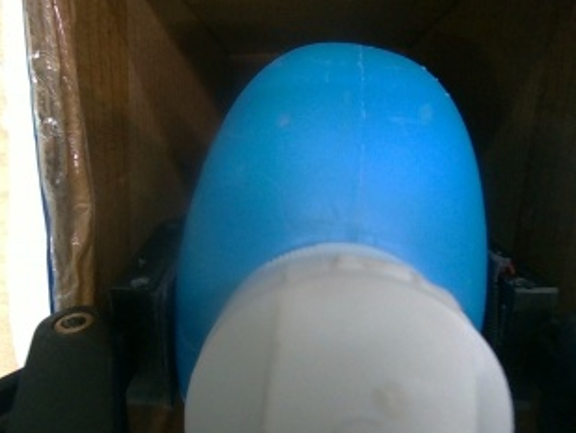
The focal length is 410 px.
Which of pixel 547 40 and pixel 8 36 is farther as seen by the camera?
pixel 8 36

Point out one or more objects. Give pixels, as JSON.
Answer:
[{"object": "rounded blue bottle", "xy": [343, 170]}, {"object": "white ribbed cap", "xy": [347, 357]}]

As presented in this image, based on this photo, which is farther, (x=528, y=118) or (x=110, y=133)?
(x=528, y=118)

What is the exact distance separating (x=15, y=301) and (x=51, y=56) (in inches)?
9.80

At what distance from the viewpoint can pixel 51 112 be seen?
6.3 cm

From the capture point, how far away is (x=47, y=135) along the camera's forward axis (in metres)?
0.06

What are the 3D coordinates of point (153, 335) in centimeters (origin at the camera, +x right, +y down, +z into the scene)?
(-2.4, 2.1, 7.2)

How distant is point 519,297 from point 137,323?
6.8 centimetres

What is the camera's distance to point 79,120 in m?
0.07

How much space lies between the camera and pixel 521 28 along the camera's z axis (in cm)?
9.0

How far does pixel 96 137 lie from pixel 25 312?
24.7cm

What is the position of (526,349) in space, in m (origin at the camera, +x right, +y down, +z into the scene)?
(0.043, 0.024, 0.075)

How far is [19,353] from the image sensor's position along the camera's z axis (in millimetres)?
267

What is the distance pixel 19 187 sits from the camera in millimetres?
238

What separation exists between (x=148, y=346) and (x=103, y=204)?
0.03 m

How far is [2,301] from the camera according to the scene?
26.6 centimetres

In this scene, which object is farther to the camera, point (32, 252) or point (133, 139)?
point (32, 252)

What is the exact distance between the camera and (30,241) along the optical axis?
0.24 meters
